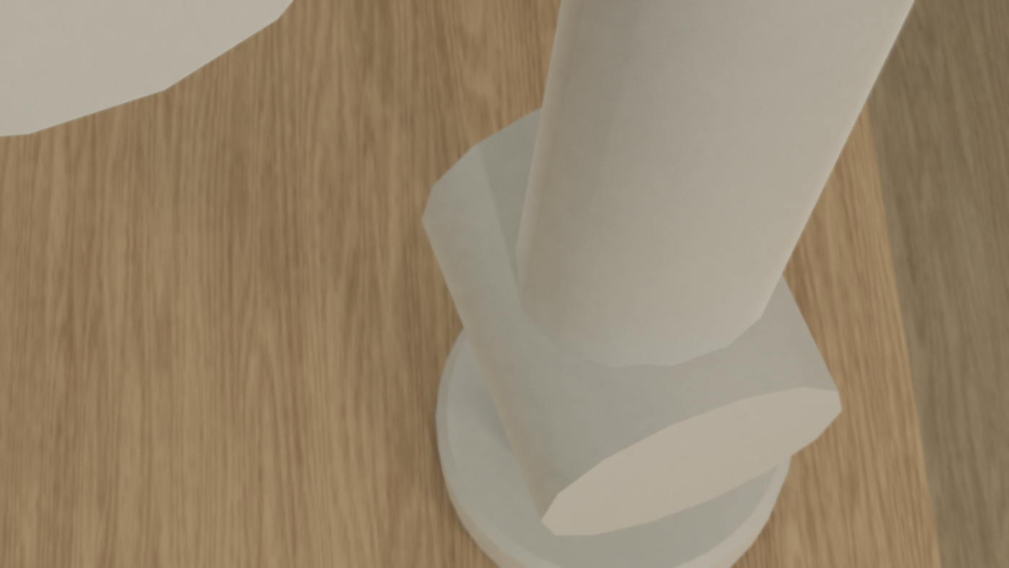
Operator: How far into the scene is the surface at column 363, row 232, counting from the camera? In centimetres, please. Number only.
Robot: 74.8
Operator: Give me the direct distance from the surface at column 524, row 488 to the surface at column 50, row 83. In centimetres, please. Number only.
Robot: 40.4
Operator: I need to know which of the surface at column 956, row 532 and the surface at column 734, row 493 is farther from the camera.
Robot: surface at column 956, row 532
